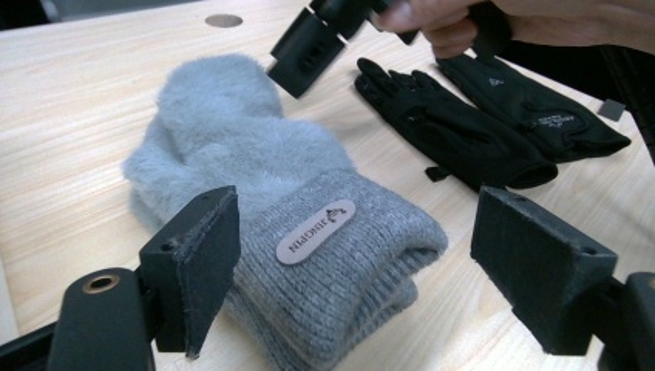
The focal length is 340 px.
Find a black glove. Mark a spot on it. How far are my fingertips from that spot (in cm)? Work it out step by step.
Where the fingertips would meet: pixel (356, 207), depth ≈ 11.4 cm
Black glove: pixel (458, 135), depth ≈ 29.6 cm
Forward = object depth - fingertip depth = 29.6 - 11.4 = 18.2 cm
Right of the fingertips ≈ 10.6 cm
Down from the fingertips ≈ -5.2 cm
Total distance = √(forward² + right² + down²) = √(18.2² + 10.6² + (-5.2)²) = 21.7 cm
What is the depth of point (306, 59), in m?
0.173
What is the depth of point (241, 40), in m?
0.412
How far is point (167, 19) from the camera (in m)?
0.438
